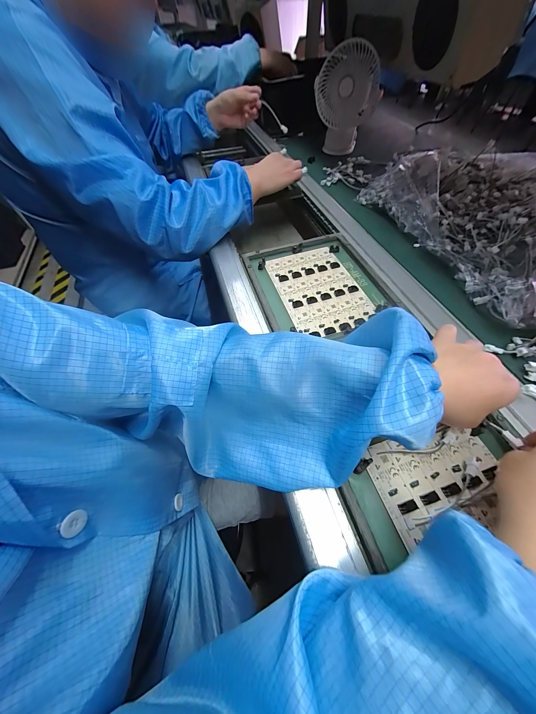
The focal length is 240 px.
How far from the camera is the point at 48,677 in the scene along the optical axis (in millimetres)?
154

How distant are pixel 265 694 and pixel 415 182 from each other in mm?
703

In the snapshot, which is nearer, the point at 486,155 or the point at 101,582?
the point at 101,582

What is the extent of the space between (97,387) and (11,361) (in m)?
0.06

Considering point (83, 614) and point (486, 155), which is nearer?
point (83, 614)

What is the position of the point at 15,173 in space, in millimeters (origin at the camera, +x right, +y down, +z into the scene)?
(-427, -311, 403)

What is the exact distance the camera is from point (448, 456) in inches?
9.91

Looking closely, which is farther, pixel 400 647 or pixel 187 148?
pixel 187 148

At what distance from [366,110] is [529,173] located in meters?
0.42

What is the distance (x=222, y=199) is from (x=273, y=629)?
534 millimetres

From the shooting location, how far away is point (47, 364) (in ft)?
0.60

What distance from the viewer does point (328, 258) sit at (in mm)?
436

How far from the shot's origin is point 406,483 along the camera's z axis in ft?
0.79

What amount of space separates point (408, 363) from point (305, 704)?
0.21 m

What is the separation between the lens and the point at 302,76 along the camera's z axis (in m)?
0.70

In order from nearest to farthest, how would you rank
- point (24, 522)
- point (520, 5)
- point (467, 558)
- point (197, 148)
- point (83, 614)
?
point (467, 558) → point (24, 522) → point (83, 614) → point (520, 5) → point (197, 148)

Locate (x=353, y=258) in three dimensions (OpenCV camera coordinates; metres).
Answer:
(0.154, -0.178, 0.428)

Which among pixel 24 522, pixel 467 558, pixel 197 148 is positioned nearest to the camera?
pixel 467 558

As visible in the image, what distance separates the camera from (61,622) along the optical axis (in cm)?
17.2

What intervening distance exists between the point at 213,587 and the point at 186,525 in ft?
0.31

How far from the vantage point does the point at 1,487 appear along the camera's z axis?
148 mm

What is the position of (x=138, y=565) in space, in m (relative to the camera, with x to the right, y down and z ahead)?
(-0.123, 0.198, 0.225)

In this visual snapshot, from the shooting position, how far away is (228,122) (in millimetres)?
630
